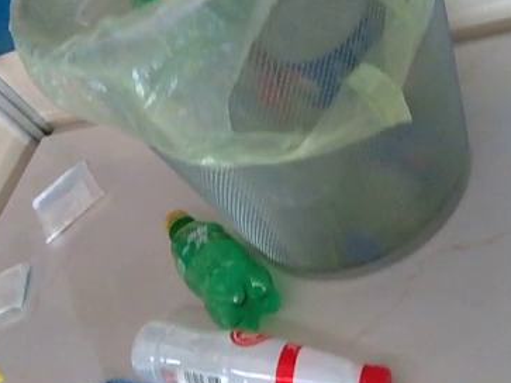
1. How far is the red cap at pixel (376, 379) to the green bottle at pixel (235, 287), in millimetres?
135mm
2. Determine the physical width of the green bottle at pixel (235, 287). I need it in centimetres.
6.0cm
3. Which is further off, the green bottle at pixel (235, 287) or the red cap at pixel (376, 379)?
The green bottle
